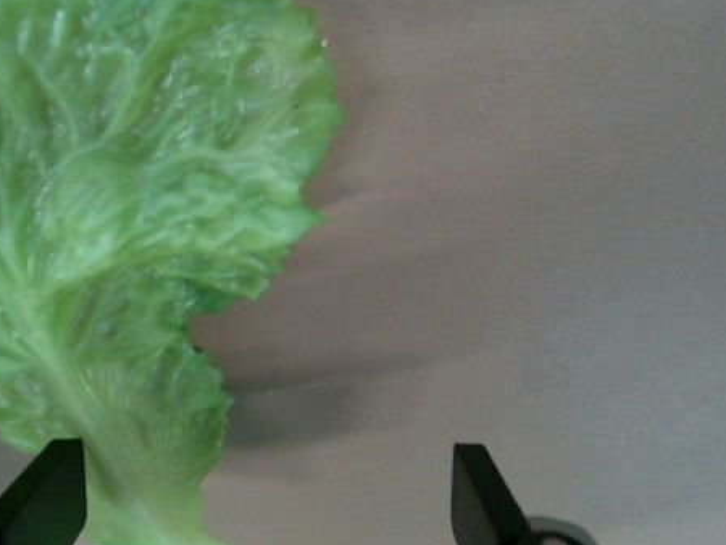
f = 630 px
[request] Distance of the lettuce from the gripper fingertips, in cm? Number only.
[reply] 10.1
